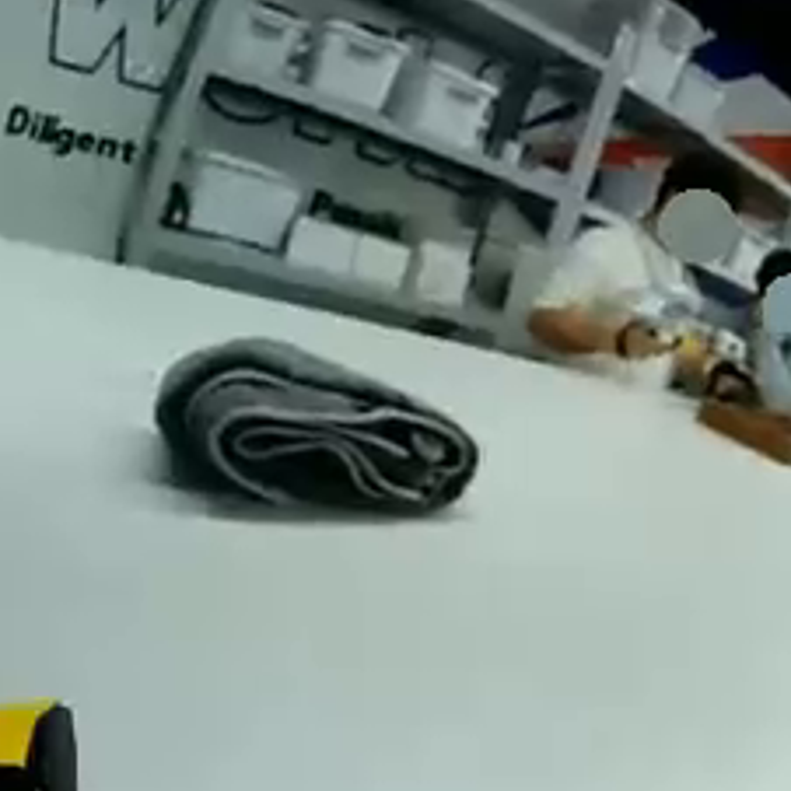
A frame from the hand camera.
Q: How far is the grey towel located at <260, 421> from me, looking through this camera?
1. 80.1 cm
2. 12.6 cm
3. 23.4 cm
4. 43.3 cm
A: 4.
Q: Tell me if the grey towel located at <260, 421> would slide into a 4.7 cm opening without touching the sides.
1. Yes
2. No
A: 2.
